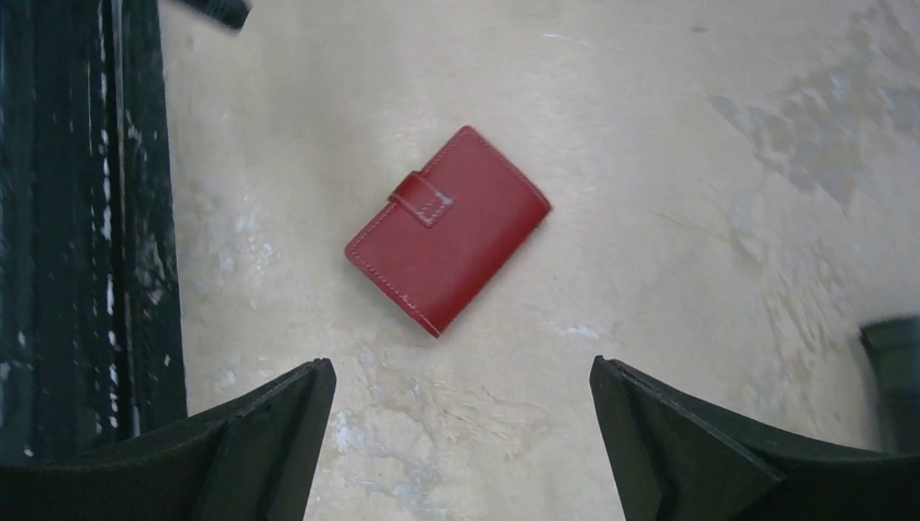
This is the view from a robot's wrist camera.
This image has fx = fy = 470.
Which side of the fingers is the red card holder located at x=464, y=211 on, and how far over? right: 0.2cm
Given the gripper's current pointing direction, how far ahead of the fingertips is the red card holder located at x=464, y=211? 13.4cm
